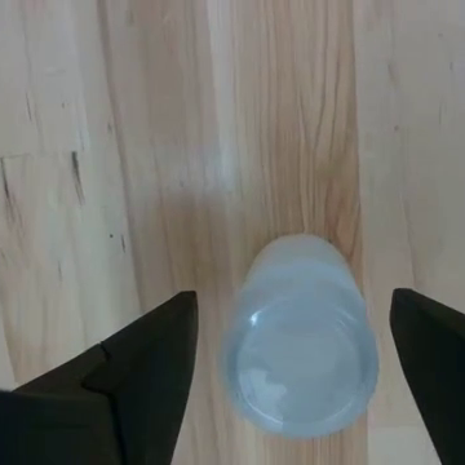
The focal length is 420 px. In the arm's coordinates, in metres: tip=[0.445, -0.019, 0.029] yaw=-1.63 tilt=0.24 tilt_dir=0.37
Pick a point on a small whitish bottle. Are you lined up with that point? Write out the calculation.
Small whitish bottle: pixel (301, 351)
Where the gripper would land: (294, 309)
Offset right in the picture: about 0.002 m
Offset up in the picture: about 0.001 m
Picture right, in the arm's axes = (cos(yaw), sin(yaw)) = (cos(-1.63), sin(-1.63)) = (-0.059, -0.998)
Picture up, in the arm's axes = (-sin(yaw), cos(yaw)) = (0.998, -0.059)
Move = offset right * picture right + offset up * picture up = 0.002 * (-0.059, -0.998) + 0.001 * (0.998, -0.059) = (0.001, -0.002) m
Target = tip + move = (0.445, -0.019) + (0.001, -0.002) = (0.446, -0.021) m
Length of the move = sqrt(0.001^2 + (-0.002)^2) = 0.002 m
Lined up (within 0.02 m)? 0.002 < 0.02, so yes
